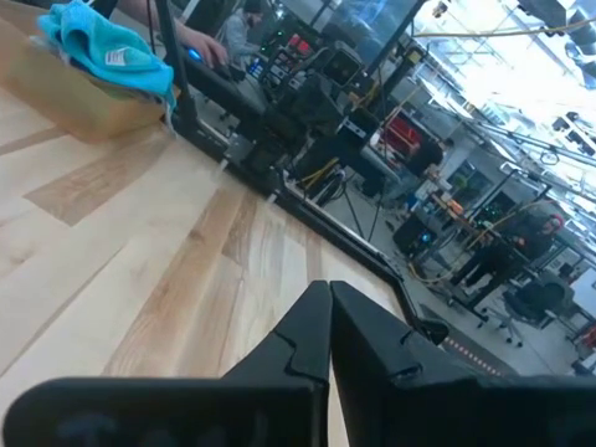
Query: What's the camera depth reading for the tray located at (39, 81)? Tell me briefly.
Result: 17.3 in or so.
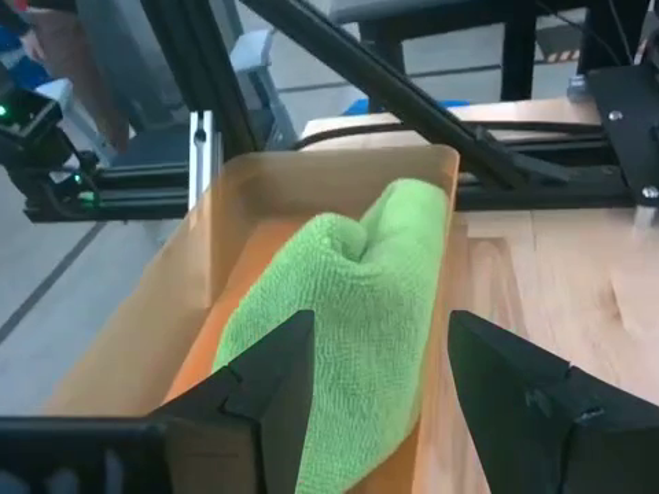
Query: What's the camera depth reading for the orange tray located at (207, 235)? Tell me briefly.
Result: 13.4 in or so.
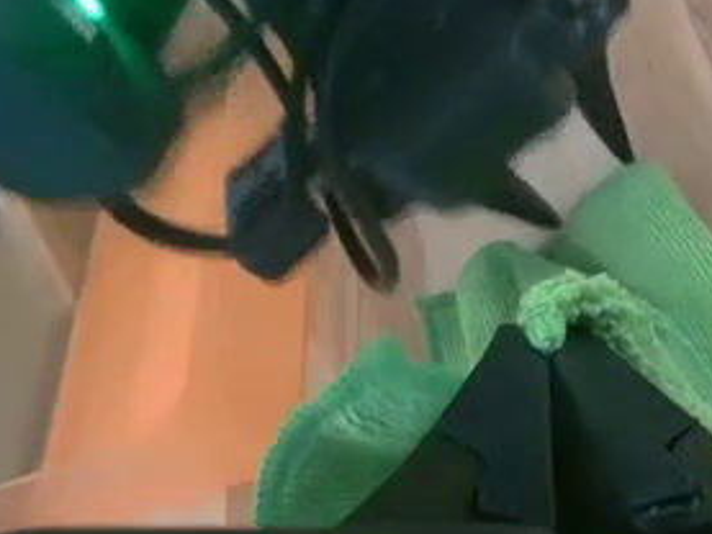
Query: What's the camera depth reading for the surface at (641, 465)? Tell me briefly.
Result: 2.6 in or so.
